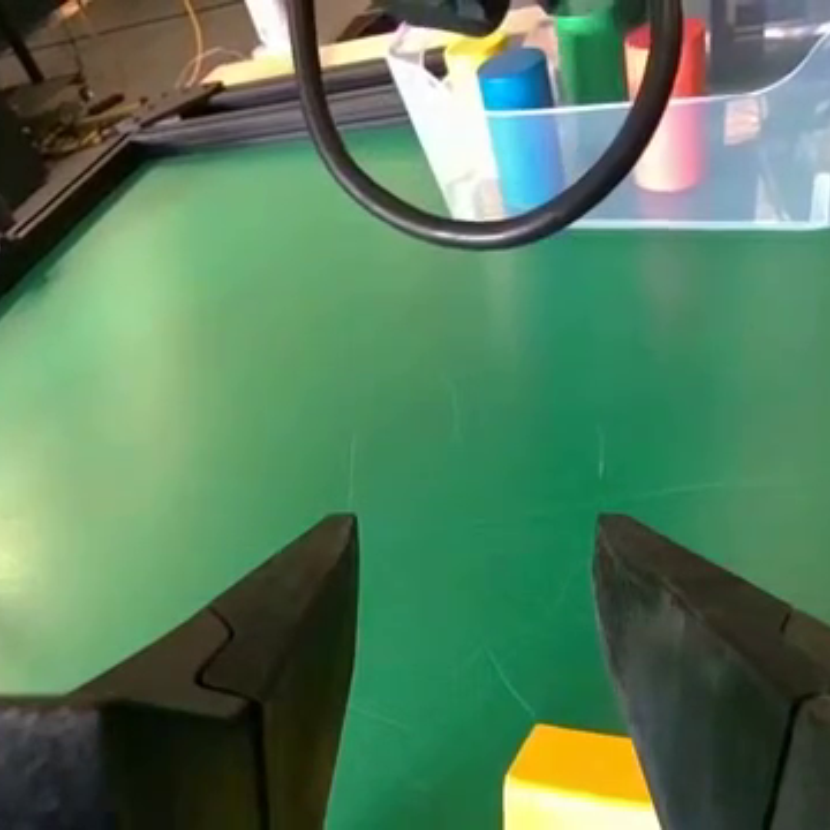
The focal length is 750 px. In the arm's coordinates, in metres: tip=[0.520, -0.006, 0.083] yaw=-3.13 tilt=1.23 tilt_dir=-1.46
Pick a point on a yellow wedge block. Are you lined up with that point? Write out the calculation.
Yellow wedge block: pixel (582, 773)
Going straight down, the gripper lands at: (556, 760)
Offset right in the image ≈ 0.005 m
Offset up in the image ≈ -0.003 m
Image right, in the arm's axes = (cos(yaw), sin(yaw)) = (cos(-3.13), sin(-3.13)) = (-1.000, -0.012)
Image up, in the arm's axes = (-sin(yaw), cos(yaw)) = (0.012, -1.000)
Move = offset right × image right + offset up × image up = 0.005 × (-1.000, -0.012) + (-0.003) × (0.012, -1.000) = (-0.005, 0.003) m
New position = tip + move = (0.520, -0.006) + (-0.005, 0.003) = (0.515, -0.003) m
Length of the move = √((-0.005)² + 0.003²) = 0.006 m
Lined up (within 0.02 m)? 0.006 < 0.02, so yes
